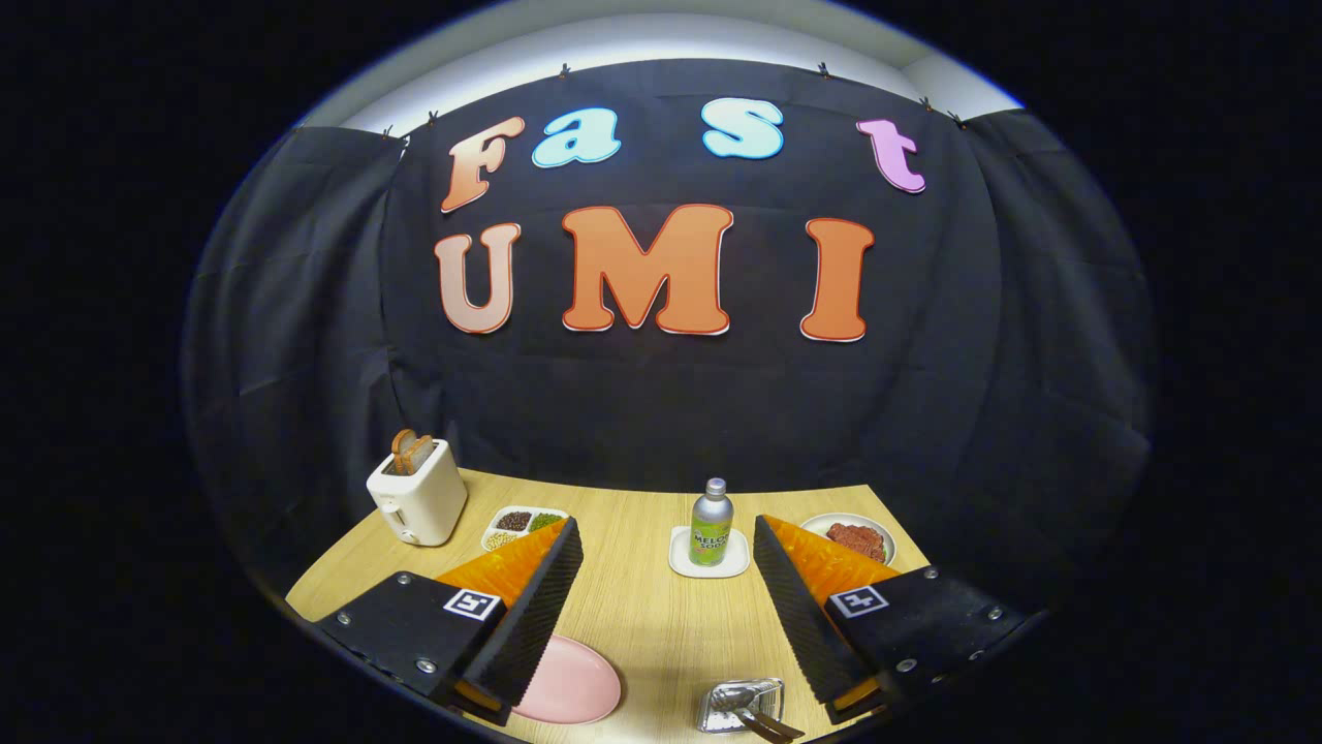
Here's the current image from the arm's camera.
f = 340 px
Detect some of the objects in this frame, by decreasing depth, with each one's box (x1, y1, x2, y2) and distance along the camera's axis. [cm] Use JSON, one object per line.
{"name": "orange letter", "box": [434, 223, 521, 334], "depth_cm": 64.9}
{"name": "orange letter", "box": [800, 218, 874, 342], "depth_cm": 62.7}
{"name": "orange letter", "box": [563, 205, 733, 335], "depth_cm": 60.7}
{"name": "white divided dish", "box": [668, 526, 751, 579], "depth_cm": 47.8}
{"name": "red meat", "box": [826, 523, 885, 563], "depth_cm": 43.9}
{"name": "green bottle", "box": [689, 477, 733, 566], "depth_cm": 42.4}
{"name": "white toaster", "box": [367, 439, 467, 547], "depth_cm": 40.9}

